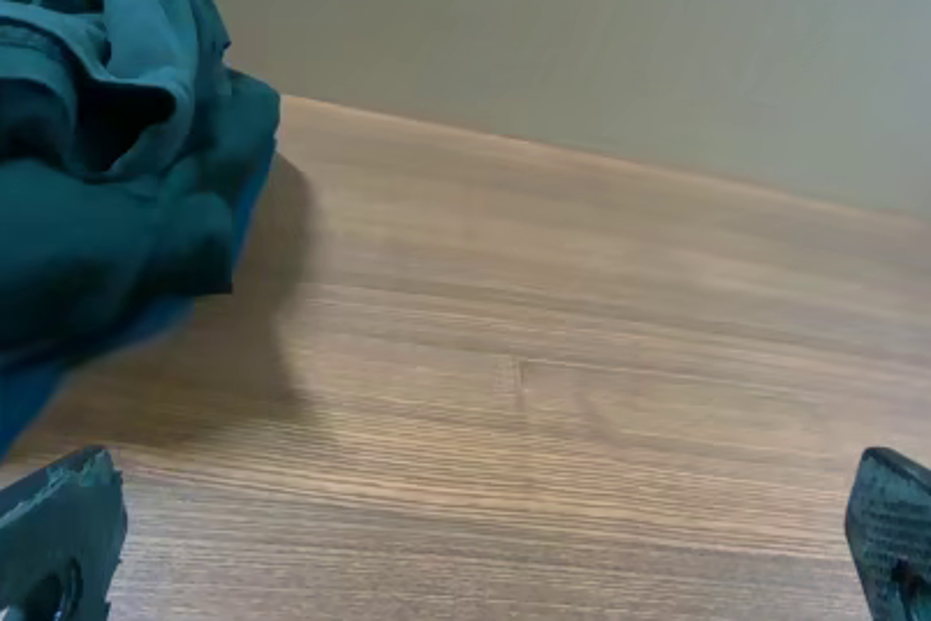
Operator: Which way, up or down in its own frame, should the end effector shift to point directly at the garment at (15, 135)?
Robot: down
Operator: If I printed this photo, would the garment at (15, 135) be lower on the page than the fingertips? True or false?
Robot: false
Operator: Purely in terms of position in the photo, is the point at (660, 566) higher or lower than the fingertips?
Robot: lower
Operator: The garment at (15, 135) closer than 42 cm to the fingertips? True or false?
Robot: true
